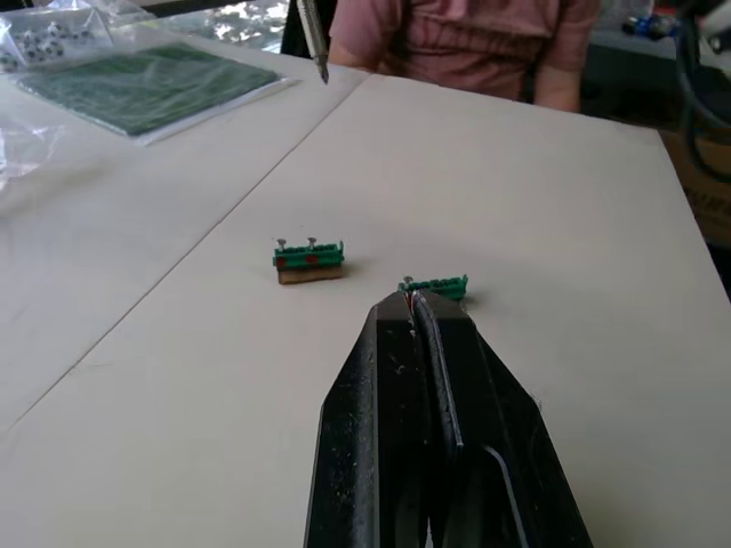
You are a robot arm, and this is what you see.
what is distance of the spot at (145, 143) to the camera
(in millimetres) Estimated at 434 millimetres.
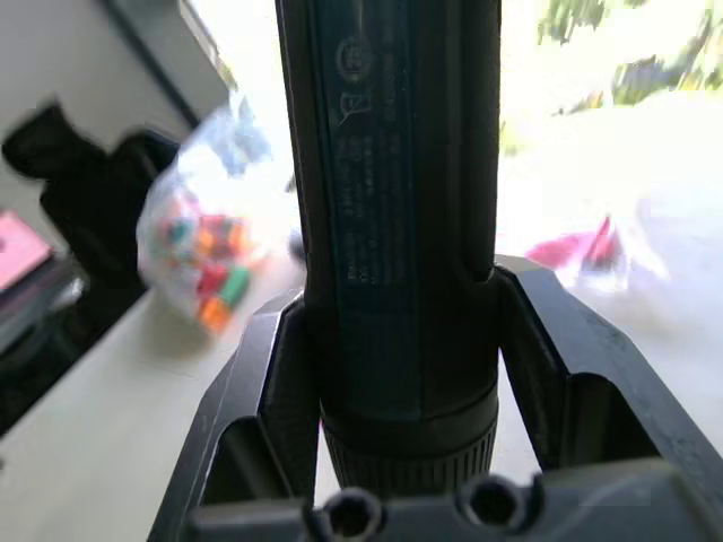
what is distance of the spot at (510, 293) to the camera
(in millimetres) Estimated at 76 millimetres.
